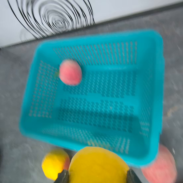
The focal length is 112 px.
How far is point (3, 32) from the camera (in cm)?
53.0
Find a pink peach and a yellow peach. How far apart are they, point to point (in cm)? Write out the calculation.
Pink peach: at (70, 72), depth ≈ 33.9 cm
Yellow peach: at (96, 173), depth ≈ 8.2 cm
Difference in the image plane ≈ 15.1 cm
Depth difference = 33.9 − 8.2 = 25.7 cm
Distance = √(difference in the image plane² + depth difference²) = √(15.1² + 25.7²) = 29.8 cm
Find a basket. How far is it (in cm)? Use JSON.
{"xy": [96, 112], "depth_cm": 35.4}
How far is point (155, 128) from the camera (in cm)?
20.4
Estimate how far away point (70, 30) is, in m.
0.487
